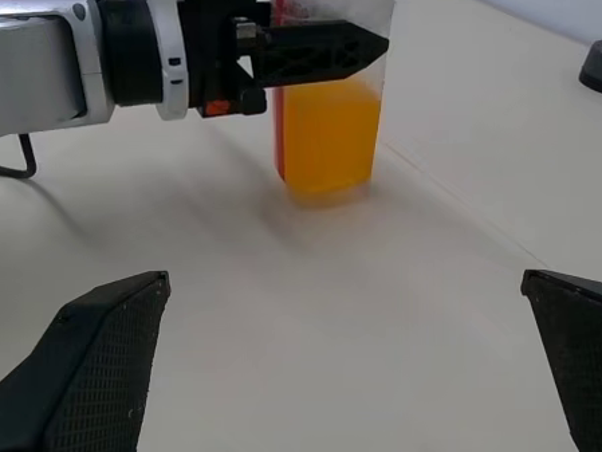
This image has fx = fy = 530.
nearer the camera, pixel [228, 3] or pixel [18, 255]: Pixel [228, 3]
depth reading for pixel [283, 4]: 9.9 inches
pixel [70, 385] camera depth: 2.4 inches
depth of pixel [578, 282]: 3.5 inches
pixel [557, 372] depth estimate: 3.6 inches
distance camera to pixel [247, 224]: 12.4 inches
